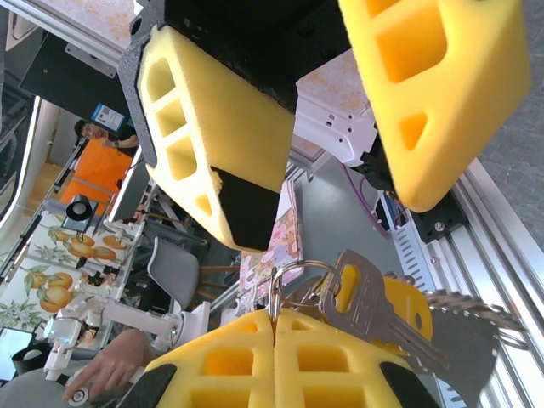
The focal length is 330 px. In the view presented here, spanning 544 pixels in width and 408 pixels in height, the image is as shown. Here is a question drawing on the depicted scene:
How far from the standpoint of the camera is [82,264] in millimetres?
3396

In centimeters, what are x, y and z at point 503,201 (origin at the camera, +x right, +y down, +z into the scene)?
(29.2, 0.1, 42.1)

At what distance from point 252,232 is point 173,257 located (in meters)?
2.394

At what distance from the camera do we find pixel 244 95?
102mm

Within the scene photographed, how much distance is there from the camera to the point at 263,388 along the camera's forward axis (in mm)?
57

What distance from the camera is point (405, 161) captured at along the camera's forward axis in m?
0.061

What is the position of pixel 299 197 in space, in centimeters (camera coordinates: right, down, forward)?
(6.3, -1.0, 87.2)

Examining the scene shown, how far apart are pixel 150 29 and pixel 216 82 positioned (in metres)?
0.024

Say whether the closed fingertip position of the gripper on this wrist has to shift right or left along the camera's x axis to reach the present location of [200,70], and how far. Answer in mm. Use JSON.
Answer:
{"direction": "left", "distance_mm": 21}

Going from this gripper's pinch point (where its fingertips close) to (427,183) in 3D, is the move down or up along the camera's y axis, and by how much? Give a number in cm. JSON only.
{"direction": "up", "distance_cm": 3.9}

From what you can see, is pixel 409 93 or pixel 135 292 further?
pixel 135 292

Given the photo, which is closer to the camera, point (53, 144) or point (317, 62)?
point (317, 62)

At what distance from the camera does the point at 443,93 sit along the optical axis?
0.181 ft

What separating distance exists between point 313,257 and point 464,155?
2.191 feet

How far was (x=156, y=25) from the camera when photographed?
0.091 meters

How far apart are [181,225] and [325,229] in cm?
333.1

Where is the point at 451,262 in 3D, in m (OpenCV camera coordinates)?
(0.240, 0.083, 0.450)

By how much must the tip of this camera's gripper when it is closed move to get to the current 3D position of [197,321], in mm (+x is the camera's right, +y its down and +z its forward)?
(-229, 319, 881)

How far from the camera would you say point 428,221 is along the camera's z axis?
1.615 ft

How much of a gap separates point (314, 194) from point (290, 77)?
0.697 m

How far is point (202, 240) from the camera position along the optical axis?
3.758 m

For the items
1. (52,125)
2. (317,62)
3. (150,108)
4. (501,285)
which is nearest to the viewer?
(150,108)

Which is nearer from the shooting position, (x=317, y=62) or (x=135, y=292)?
(x=317, y=62)

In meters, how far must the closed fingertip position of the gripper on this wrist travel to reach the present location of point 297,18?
0.096

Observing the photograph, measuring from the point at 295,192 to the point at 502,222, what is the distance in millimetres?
543

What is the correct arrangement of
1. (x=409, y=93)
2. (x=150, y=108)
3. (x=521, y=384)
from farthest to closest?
(x=521, y=384) → (x=150, y=108) → (x=409, y=93)

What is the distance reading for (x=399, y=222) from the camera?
0.557m
